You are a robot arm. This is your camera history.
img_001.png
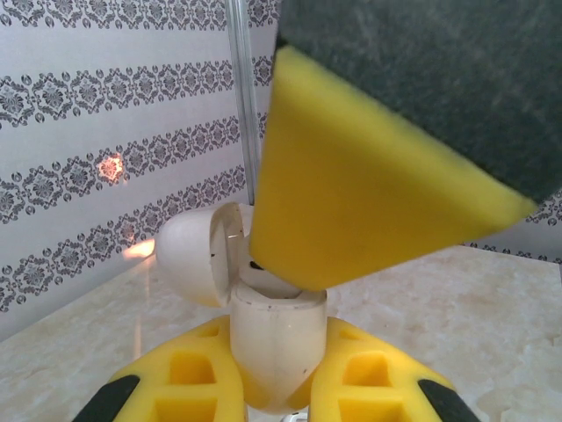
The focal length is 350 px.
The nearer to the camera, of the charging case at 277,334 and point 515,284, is the charging case at 277,334.
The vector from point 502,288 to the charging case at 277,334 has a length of 60.4 centimetres.
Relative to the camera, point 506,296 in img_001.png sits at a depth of 52.4 centimetres.
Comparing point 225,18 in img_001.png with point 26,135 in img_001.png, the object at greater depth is point 225,18 in img_001.png.
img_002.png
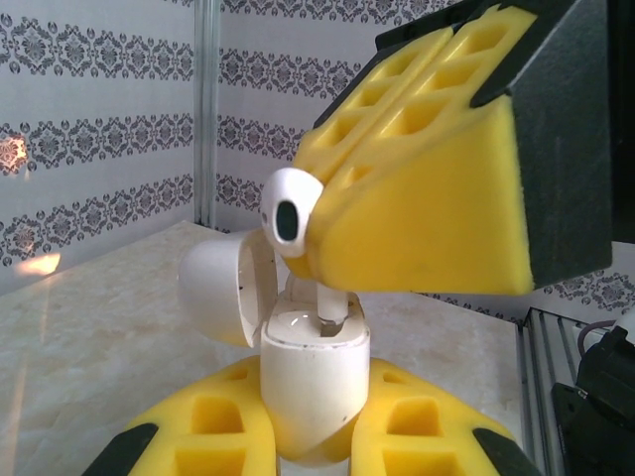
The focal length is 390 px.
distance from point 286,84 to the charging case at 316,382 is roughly 78.3 centimetres
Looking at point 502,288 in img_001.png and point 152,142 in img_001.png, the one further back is point 152,142 in img_001.png.
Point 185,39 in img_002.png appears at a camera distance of 76.7 centimetres.
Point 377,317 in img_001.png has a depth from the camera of 50.8 centimetres.
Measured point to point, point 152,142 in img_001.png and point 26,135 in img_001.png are 22.9 centimetres apart.
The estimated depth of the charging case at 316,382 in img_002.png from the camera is 6.4 centimetres.
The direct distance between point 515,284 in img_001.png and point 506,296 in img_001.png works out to 4.2 centimetres.
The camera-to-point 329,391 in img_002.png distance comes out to 6.5 centimetres.
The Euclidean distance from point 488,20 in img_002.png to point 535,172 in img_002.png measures 3.9 centimetres.
